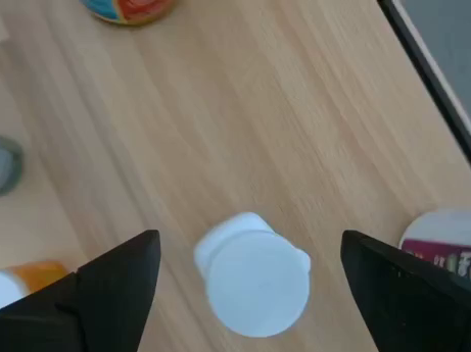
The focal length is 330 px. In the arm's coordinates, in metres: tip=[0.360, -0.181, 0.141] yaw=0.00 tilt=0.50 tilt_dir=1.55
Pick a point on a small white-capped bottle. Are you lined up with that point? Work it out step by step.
Small white-capped bottle: pixel (254, 275)
Spot straight below the gripper: (252, 241)
Offset right in the picture ≈ 0.001 m
Offset up in the picture ≈ -0.013 m
Picture right, in the arm's axes = (cos(yaw), sin(yaw)) = (cos(0.00), sin(0.00)) = (1.000, 0.000)
Picture up, in the arm's axes = (-sin(yaw), cos(yaw)) = (0.000, 1.000)
Move = offset right × picture right + offset up × picture up = 0.001 × (1.000, 0.000) + (-0.013) × (0.000, 1.000) = (0.001, -0.013) m
New position = tip + move = (0.360, -0.181) + (0.001, -0.013) = (0.361, -0.194) m
Length of the move = √(0.001² + (-0.013)²) = 0.013 m
Lined up (within 0.02 m)? 0.013 < 0.02, so yes
